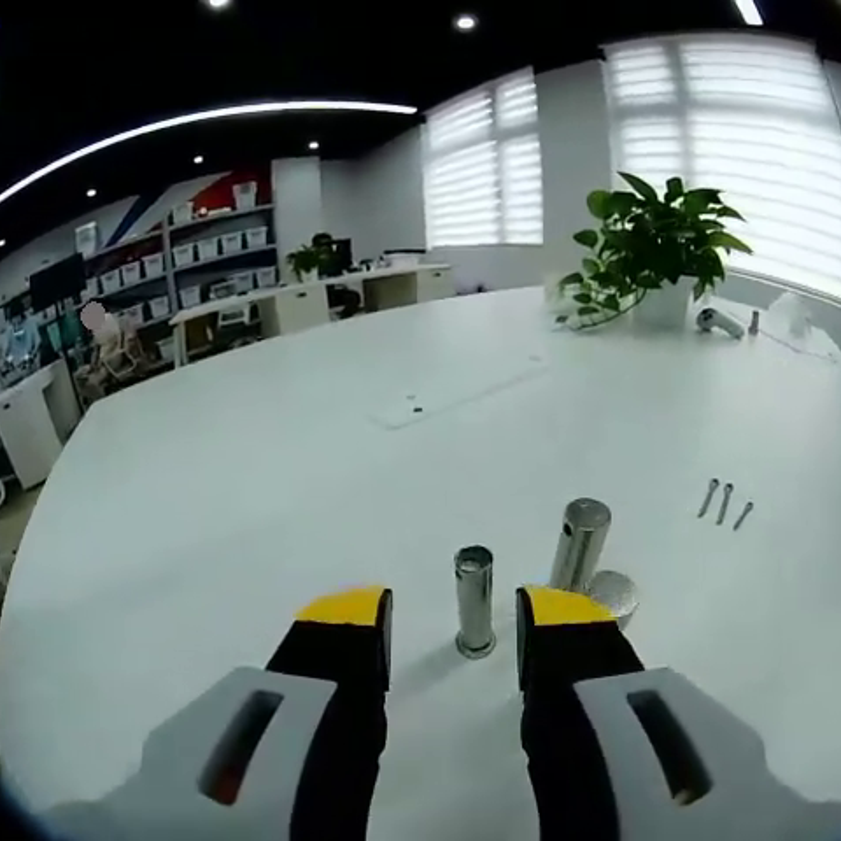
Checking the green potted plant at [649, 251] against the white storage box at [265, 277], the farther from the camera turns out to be the white storage box.
